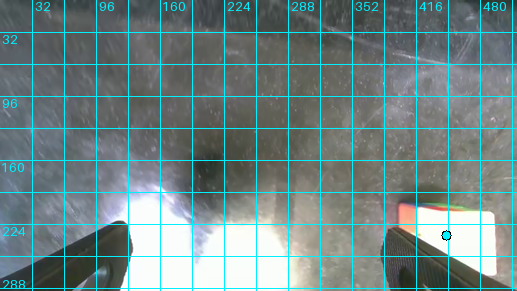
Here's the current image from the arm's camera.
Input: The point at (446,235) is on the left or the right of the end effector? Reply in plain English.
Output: Right!
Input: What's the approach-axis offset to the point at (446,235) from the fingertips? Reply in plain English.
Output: 81 millimeters ahead.
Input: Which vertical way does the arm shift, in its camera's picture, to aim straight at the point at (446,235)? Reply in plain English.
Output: Go down to aim at the point at (446,235).
